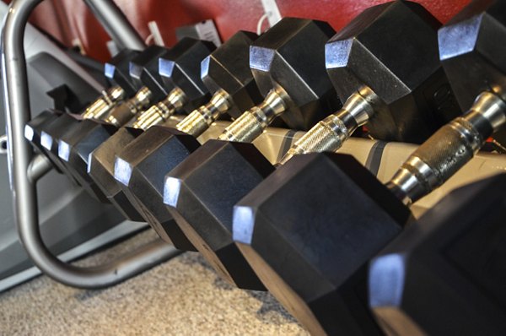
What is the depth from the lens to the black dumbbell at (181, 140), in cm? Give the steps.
Edges: (247, 30), (159, 235)
Actual span across the line of sight ≈ 25.1 cm
Span in pixels = sqrt((247 - 159)^2 + (235 - 30)^2) = 223 px
Focal length ≈ 630 px
Distance = focal length * actual span / span in pixels = 630 * 25.1 / 223 = 70.9 cm
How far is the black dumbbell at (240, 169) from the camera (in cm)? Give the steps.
Edges: (325, 22), (221, 276)
Actual span across the line of sight ≈ 23.8 cm
Span in pixels = sqrt((325 - 221)^2 + (276 - 22)^2) = 274 px
Distance = focal length * actual span / span in pixels = 630 * 23.8 / 274 = 54.7 cm
